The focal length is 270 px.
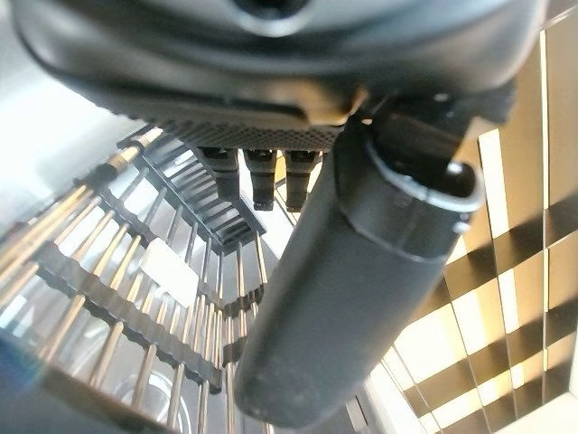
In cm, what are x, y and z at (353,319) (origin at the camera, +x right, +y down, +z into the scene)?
(1.1, 2.0, 6.0)

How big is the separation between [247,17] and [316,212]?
34mm

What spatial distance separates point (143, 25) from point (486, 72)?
0.175 feet

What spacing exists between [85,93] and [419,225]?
0.210 feet

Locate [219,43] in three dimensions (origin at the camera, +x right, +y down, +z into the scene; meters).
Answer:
(-0.012, -0.027, 0.040)

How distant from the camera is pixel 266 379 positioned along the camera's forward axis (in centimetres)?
7.3

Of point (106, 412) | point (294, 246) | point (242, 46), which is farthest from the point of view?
point (106, 412)

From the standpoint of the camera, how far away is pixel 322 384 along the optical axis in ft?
0.230

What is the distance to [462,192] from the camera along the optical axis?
0.050m

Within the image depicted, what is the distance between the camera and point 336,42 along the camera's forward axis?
0.131ft

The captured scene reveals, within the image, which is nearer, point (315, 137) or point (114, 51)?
point (114, 51)

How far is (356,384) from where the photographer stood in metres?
0.072

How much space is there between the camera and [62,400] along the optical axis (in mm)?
118

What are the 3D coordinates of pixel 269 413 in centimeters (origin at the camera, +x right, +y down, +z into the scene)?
(-0.9, 5.2, 7.8)

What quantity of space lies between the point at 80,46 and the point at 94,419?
0.155 metres

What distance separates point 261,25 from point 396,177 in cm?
3.2

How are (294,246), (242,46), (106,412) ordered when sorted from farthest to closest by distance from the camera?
1. (106,412)
2. (294,246)
3. (242,46)

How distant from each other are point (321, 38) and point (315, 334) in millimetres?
57

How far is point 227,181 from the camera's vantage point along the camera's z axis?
0.169 meters

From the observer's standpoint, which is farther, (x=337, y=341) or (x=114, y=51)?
(x=337, y=341)

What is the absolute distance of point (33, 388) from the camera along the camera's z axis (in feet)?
0.370

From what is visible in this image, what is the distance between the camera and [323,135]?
2.73 inches

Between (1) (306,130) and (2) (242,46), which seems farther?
(1) (306,130)
